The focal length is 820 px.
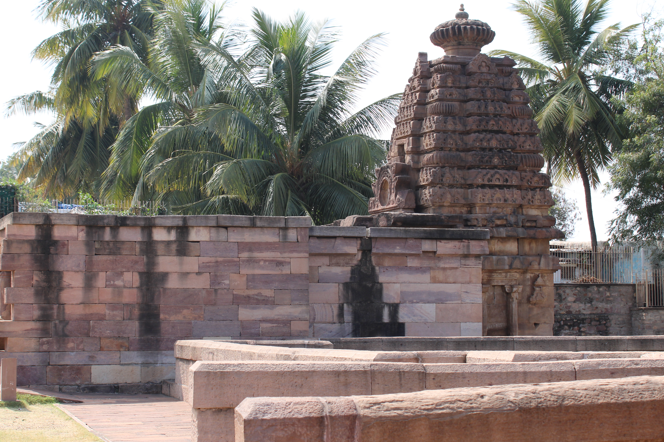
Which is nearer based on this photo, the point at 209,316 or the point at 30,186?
the point at 209,316

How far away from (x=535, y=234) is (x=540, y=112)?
1159cm

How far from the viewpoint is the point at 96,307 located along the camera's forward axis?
11192 millimetres

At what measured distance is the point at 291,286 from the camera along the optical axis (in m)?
12.0

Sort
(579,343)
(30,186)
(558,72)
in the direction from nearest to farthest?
(579,343), (558,72), (30,186)

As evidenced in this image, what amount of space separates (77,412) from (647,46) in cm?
2101

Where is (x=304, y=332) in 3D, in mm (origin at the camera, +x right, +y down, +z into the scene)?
(-401, 1644, 11956)

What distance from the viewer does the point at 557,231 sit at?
1641cm

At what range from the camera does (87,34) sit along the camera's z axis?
2988 centimetres

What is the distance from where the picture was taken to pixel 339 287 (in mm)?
12631

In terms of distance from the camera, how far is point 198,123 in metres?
22.0

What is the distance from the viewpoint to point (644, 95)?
23.1 metres

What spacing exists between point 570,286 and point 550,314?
7918mm

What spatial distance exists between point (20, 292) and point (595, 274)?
730 inches

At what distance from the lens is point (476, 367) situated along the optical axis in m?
4.67

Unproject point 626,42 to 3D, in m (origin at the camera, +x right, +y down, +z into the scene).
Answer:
(9.40, -5.71, 26.69)

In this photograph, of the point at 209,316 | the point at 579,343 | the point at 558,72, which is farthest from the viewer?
the point at 558,72

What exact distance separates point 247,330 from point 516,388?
8736 millimetres

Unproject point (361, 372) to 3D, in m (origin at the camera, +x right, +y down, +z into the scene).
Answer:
(0.17, 0.85, 4.59)

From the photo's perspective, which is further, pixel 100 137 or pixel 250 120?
pixel 100 137

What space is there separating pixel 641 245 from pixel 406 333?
566 inches

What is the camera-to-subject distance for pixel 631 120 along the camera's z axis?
79.0 feet

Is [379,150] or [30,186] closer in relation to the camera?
[379,150]
